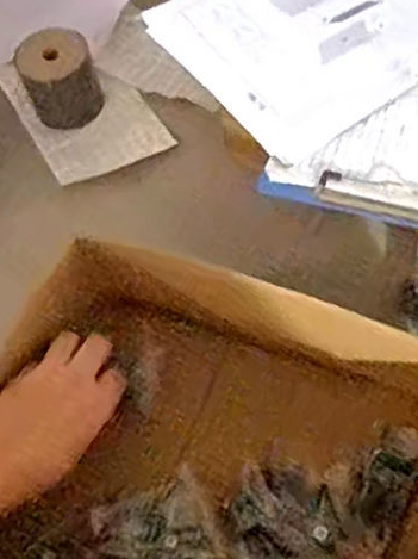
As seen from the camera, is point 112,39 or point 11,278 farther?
point 112,39

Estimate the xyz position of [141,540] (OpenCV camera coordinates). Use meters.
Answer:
(-0.049, 0.194, 0.588)

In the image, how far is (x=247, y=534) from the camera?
58.7 cm

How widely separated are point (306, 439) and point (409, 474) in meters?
0.082

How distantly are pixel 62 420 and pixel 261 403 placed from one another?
0.522ft

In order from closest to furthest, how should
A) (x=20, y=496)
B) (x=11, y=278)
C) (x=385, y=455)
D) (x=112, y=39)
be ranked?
(x=20, y=496)
(x=385, y=455)
(x=11, y=278)
(x=112, y=39)

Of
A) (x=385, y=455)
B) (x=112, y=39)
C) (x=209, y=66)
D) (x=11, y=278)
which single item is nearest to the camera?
(x=385, y=455)

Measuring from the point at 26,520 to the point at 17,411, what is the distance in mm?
92

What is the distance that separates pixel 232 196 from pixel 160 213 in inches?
3.05

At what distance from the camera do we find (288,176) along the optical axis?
0.610 metres

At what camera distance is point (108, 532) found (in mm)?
588

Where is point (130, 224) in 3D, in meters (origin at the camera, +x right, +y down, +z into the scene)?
(-0.079, -0.057, 0.783)

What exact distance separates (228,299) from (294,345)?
6.6cm

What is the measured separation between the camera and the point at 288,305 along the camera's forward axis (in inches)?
24.38

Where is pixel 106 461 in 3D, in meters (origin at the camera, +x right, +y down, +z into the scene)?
(-0.077, 0.138, 0.601)

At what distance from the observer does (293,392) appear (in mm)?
611

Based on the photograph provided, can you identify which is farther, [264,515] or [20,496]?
[264,515]

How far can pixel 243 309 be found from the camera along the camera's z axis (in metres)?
0.623

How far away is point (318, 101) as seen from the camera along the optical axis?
0.652 m

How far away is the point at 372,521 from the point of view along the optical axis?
571mm

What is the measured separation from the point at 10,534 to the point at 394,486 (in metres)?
0.282

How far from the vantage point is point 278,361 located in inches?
24.33

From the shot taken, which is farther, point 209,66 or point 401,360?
point 209,66
